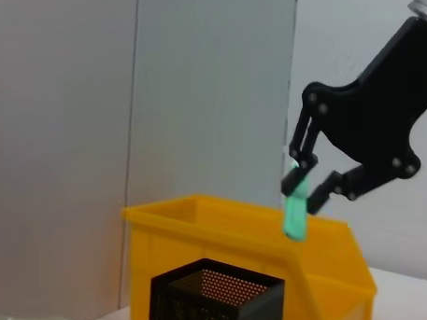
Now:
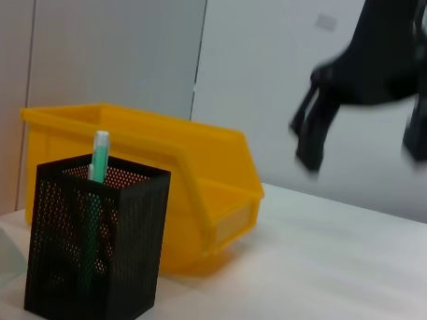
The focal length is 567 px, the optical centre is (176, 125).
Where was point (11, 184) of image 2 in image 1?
[114, 282]
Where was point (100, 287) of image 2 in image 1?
out of view
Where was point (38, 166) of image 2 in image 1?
[153, 279]
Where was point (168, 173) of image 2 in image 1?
[282, 281]
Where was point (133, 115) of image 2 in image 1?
[230, 206]
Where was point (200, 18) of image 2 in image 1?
[286, 97]
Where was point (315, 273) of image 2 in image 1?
out of view
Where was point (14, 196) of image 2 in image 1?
[117, 294]
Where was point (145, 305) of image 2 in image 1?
out of view
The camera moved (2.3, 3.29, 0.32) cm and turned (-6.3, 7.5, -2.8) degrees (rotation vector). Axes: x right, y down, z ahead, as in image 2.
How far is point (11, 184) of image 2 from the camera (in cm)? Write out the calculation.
Same point in image 1: (114, 282)
Lens distortion: small
Without the rotation = (114, 282) rotated by (6.3, -7.5, 2.8) degrees = (34, 214)
Parallax in y = 214 - 184 = 30 px
Pixels from centre = 214 - 125 = 89 px
Depth = (focal length · move down - pixels from centre · move ahead) / parallax = (567 · 3.29 - 89 · 0.32) / 30 = (1865.43 - 28.48) / 30 = 1836.95 / 30 = 61.2 cm
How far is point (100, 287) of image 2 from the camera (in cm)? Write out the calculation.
Same point in image 1: out of view, so can't triangulate
Depth ≈ 38.5 cm
